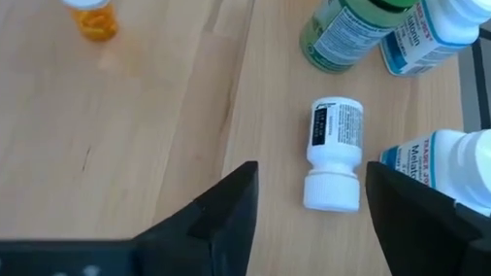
Going straight from the upright green bottle near 367,7 to the small white bottle near 332,154 covers 85 millimetres.
The estimated width of the small white bottle near 332,154 is 32 millimetres.
Lengthwise, the small white bottle near 332,154 comes in at around 67 millimetres.
